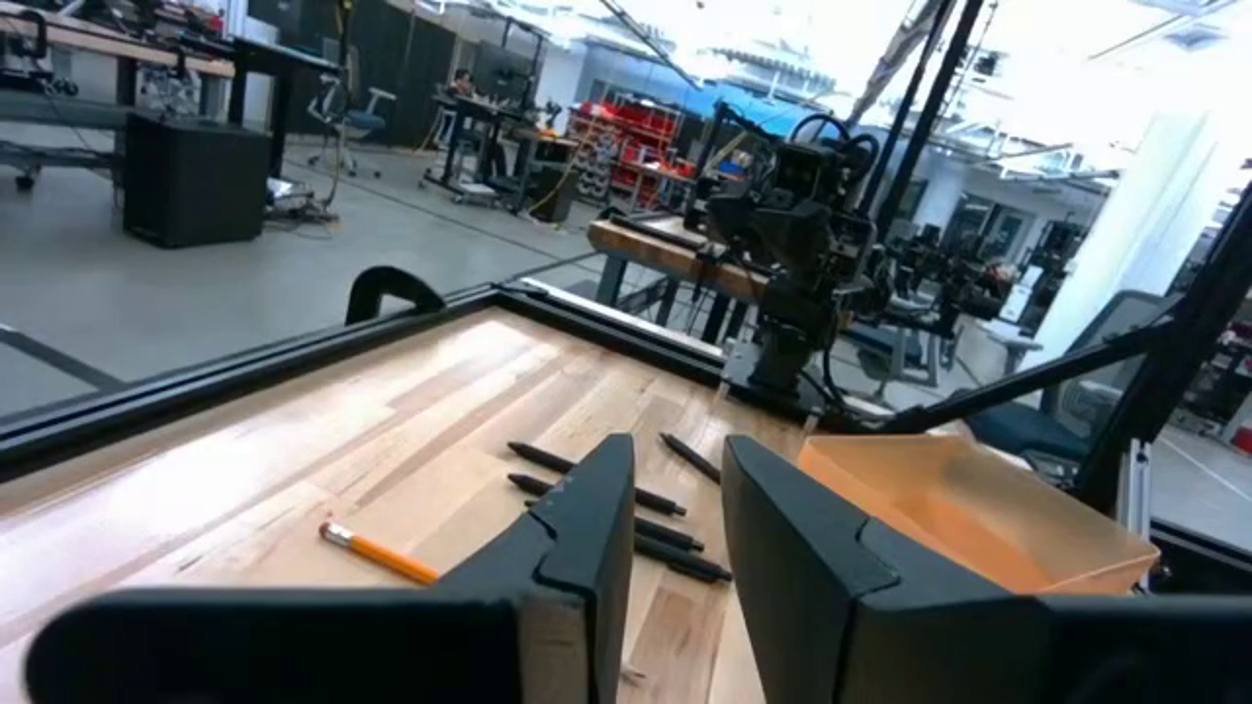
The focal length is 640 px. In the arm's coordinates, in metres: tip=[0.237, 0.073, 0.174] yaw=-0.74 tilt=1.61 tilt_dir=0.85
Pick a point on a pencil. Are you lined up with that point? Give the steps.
Pencil: at (337, 534)
Going straight down, the gripper lands: below the image
Offset right in the image: about -0.125 m
Offset up in the image: about 0.200 m
Image right, in the arm's axes = (cos(yaw), sin(yaw)) = (cos(-0.74), sin(-0.74)) = (0.738, -0.674)
Image up, in the arm's axes = (-sin(yaw), cos(yaw)) = (0.674, 0.738)
Move = offset right * image right + offset up * image up = -0.125 * (0.738, -0.674) + 0.200 * (0.674, 0.738) = (0.043, 0.232) m
New position = tip + move = (0.237, 0.073) + (0.043, 0.232) = (0.280, 0.305) m
Length of the move = sqrt(0.043^2 + 0.232^2) = 0.236 m
Lined up (within 0.02 m)? 0.236 >= 0.02, so no
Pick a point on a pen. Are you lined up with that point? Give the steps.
Pen: at (650, 499)
Going straight down, the gripper lands: below the image
Offset right in the image: about 0.055 m
Offset up in the image: about 0.322 m
Image right, in the arm's axes = (cos(yaw), sin(yaw)) = (cos(-0.74), sin(-0.74)) = (0.738, -0.674)
Image up, in the arm's axes = (-sin(yaw), cos(yaw)) = (0.674, 0.738)
Move = offset right * image right + offset up * image up = 0.055 * (0.738, -0.674) + 0.322 * (0.674, 0.738) = (0.258, 0.201) m
New position = tip + move = (0.237, 0.073) + (0.258, 0.201) = (0.495, 0.274) m
Length of the move = sqrt(0.258^2 + 0.201^2) = 0.327 m
Lined up (within 0.02 m)? 0.327 >= 0.02, so no
